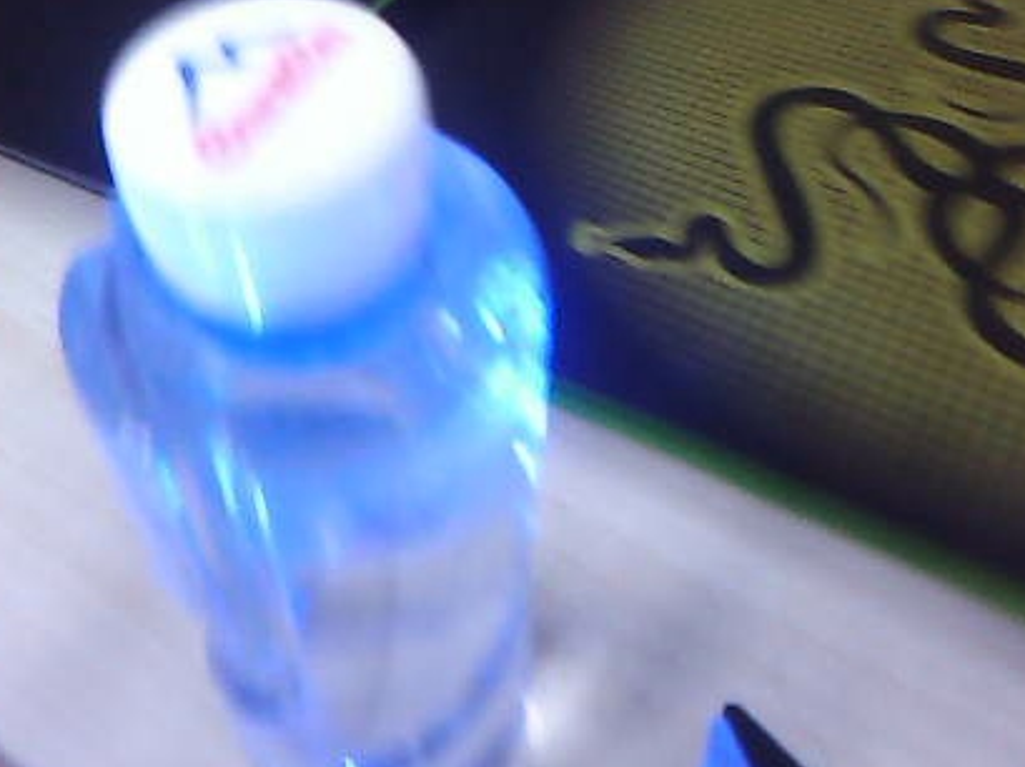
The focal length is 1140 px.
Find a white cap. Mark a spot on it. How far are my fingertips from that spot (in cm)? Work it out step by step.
Where the fingertips would meet: at (273, 708), depth ≈ 9.6 cm
White cap: at (269, 131), depth ≈ 10.5 cm
Forward = object depth − fingertip depth = 10.5 − 9.6 = 0.9 cm
Right of the fingertips ≈ -0.1 cm
Down from the fingertips ≈ -4.9 cm
Straight-line distance = √(forward² + right² + down²) = √(0.9² + (-0.1)² + (-4.9)²) = 5.0 cm
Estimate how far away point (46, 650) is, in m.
0.258
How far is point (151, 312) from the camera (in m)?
0.118
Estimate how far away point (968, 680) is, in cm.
24.2
